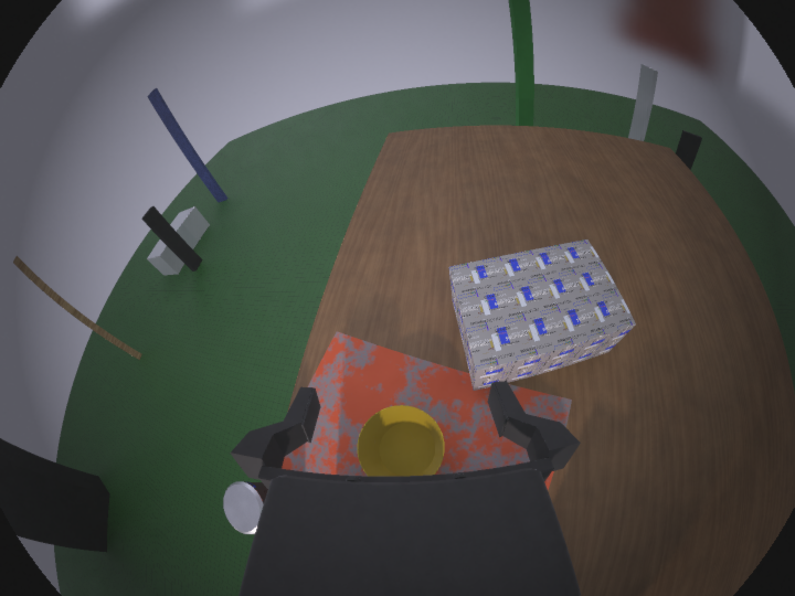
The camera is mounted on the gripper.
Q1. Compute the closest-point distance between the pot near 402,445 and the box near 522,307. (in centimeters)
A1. 7.1

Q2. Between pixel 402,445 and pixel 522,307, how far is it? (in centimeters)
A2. 24.8

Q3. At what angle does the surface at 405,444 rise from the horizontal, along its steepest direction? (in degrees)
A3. 0

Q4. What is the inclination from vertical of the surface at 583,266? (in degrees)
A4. 90

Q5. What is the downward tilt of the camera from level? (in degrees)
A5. 54

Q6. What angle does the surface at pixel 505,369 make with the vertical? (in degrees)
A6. 1

